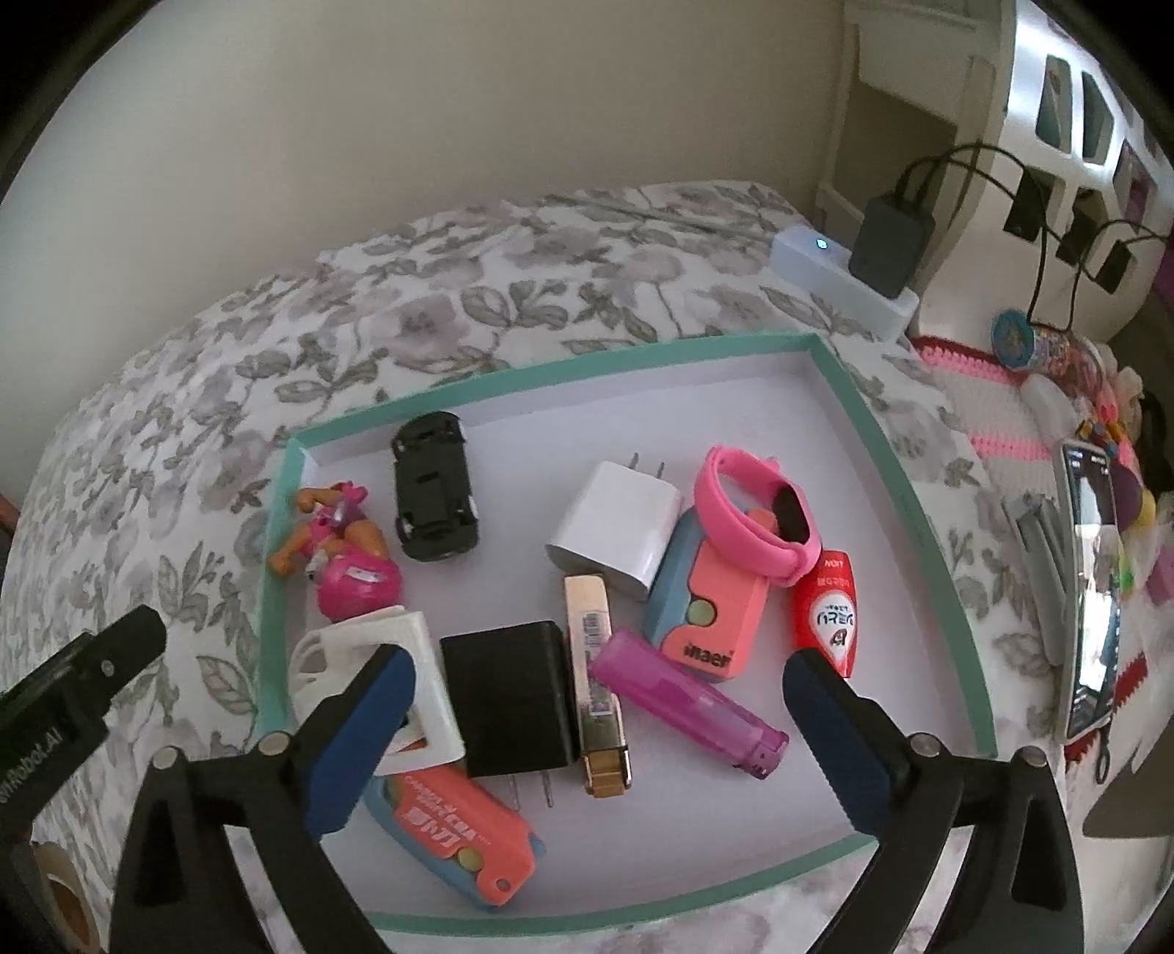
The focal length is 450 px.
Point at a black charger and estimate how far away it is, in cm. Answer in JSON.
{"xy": [513, 708], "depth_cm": 14.0}
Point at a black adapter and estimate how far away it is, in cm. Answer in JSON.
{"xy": [891, 243], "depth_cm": 20.4}
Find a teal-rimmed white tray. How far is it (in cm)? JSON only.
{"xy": [860, 413], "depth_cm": 19.5}
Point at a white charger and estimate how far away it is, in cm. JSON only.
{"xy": [621, 531], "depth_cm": 16.9}
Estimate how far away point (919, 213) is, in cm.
18.1
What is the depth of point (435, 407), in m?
0.21
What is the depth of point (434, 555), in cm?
17.7
